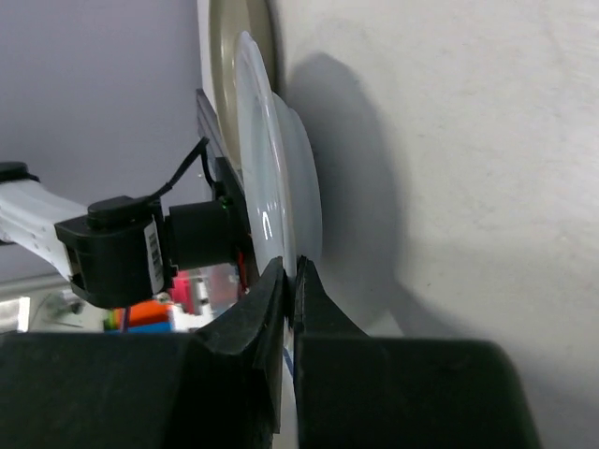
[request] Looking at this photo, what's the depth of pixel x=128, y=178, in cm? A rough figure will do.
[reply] 61 cm.
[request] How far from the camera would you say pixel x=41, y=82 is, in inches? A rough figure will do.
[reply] 19 in.
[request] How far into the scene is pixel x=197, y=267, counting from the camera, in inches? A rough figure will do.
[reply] 14 in.
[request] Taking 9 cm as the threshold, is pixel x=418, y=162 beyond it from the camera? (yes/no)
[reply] Yes.
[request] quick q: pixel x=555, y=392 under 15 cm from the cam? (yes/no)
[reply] Yes.
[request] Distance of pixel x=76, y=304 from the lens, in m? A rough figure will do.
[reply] 0.90 m.
